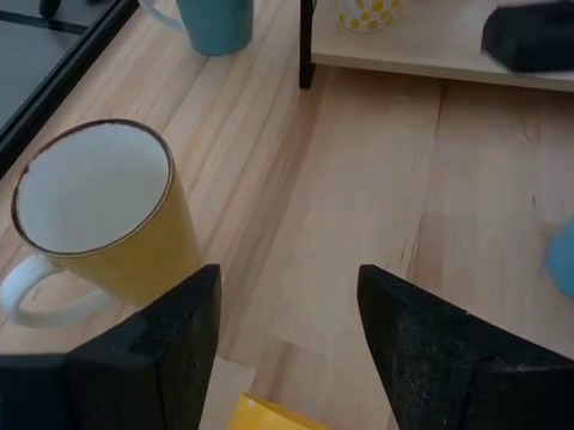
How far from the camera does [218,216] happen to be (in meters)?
0.334

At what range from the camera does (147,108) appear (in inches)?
15.84

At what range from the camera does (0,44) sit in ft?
6.313

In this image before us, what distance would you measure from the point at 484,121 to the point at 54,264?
388mm

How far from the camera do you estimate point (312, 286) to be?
303 mm

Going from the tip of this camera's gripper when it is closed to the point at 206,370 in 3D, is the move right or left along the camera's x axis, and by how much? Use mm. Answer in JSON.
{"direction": "left", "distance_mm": 21}

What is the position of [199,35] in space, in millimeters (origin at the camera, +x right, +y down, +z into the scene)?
(-97, -199, 422)

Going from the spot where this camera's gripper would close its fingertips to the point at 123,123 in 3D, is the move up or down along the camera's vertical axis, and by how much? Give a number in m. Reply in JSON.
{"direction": "up", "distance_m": 0.077}

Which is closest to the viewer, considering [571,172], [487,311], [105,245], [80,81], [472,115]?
[105,245]

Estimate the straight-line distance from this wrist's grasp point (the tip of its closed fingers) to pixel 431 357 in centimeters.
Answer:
4.4

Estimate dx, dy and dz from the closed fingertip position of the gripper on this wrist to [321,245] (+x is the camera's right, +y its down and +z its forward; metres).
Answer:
(0.025, 0.005, 0.211)

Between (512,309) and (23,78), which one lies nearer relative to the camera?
(512,309)

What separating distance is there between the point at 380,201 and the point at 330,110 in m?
0.115

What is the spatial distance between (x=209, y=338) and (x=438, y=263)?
0.262m

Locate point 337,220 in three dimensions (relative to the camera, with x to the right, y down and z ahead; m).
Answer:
(0.043, 0.005, 0.333)

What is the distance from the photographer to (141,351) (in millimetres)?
59

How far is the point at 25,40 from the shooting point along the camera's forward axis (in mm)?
1942

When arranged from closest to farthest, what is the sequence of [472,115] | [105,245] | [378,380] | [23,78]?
[105,245] < [378,380] < [472,115] < [23,78]

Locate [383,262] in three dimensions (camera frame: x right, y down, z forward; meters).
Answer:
(0.076, 0.038, 0.313)

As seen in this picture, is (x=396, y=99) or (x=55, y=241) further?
(x=396, y=99)

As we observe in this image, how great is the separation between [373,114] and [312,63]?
0.080 m

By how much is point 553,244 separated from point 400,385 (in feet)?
0.950

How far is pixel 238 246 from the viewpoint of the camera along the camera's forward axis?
0.320 meters

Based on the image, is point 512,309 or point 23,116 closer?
point 512,309

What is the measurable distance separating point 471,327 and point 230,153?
0.321 metres

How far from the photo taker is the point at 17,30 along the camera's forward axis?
198.0 centimetres

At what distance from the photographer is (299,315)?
0.291 meters
